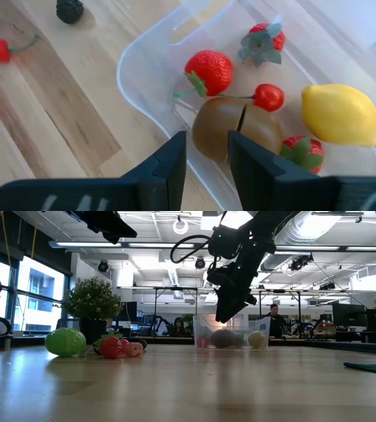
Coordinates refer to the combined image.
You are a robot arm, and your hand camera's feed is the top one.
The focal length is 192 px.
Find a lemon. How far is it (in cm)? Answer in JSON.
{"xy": [337, 114], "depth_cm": 13.5}
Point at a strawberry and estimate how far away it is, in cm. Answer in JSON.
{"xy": [209, 71], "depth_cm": 14.7}
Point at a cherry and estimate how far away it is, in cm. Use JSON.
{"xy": [269, 96], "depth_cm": 15.3}
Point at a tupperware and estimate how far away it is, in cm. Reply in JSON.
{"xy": [138, 88], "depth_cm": 18.9}
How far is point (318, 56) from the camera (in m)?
0.179
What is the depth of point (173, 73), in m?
0.188
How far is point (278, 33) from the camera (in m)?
0.161
